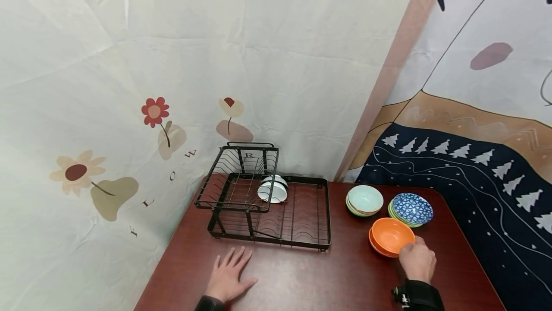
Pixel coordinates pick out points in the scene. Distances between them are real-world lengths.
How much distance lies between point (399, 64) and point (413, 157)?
380 mm

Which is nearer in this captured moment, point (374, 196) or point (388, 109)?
point (388, 109)

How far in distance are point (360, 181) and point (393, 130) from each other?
0.960ft

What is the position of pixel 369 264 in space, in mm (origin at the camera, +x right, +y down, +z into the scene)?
(287, 373, 618)

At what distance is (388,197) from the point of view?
781 mm

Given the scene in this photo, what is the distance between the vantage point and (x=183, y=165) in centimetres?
78.8

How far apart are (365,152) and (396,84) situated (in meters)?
0.289

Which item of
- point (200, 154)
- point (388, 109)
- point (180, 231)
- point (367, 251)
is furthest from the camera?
point (200, 154)

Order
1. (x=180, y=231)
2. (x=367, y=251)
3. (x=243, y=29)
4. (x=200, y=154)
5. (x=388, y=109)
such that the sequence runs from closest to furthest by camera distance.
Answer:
1. (x=243, y=29)
2. (x=388, y=109)
3. (x=367, y=251)
4. (x=180, y=231)
5. (x=200, y=154)

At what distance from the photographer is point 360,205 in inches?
26.81

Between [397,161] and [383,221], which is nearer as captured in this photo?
[383,221]

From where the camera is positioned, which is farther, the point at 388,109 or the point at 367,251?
the point at 367,251

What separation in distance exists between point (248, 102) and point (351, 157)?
1.418ft

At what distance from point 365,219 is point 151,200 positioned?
2.440 ft

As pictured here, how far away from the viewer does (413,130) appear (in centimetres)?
61.8

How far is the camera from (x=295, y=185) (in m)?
0.857

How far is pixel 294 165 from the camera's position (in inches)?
32.05

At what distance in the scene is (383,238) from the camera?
0.604 metres

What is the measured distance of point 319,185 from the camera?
838 millimetres

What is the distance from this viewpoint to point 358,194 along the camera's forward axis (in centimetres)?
70.5

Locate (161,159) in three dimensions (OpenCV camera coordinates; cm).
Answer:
(-36.8, 1.8, 64.3)

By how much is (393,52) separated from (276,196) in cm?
59.8

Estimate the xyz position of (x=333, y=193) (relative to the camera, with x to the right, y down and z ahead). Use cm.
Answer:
(24.2, 18.0, 83.9)
